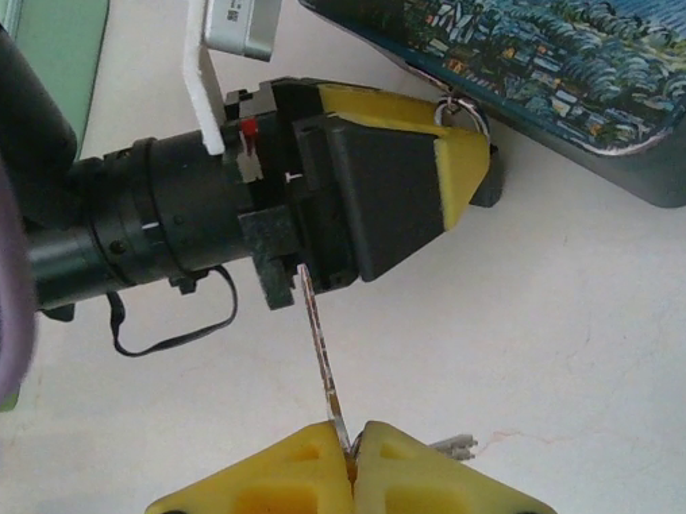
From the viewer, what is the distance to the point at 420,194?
0.612 ft

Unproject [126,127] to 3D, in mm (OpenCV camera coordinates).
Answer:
(-201, -120, 489)

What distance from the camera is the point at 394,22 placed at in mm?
192

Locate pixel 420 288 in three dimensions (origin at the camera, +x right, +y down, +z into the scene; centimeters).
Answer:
(3.8, 1.5, 25.8)

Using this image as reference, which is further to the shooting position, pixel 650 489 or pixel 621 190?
pixel 621 190

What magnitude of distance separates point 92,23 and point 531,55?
0.527m

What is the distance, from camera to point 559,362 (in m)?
0.210

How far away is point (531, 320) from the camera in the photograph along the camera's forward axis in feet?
0.721

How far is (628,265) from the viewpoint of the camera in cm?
19.9

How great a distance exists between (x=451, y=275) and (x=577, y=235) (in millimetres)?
58

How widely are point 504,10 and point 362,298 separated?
0.518 feet

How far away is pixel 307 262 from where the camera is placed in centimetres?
19.4

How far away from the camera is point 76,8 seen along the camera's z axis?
1.727 feet

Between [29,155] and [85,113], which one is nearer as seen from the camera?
[29,155]

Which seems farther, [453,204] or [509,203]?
[509,203]

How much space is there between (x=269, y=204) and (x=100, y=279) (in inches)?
3.03

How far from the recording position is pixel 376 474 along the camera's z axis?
0.073m
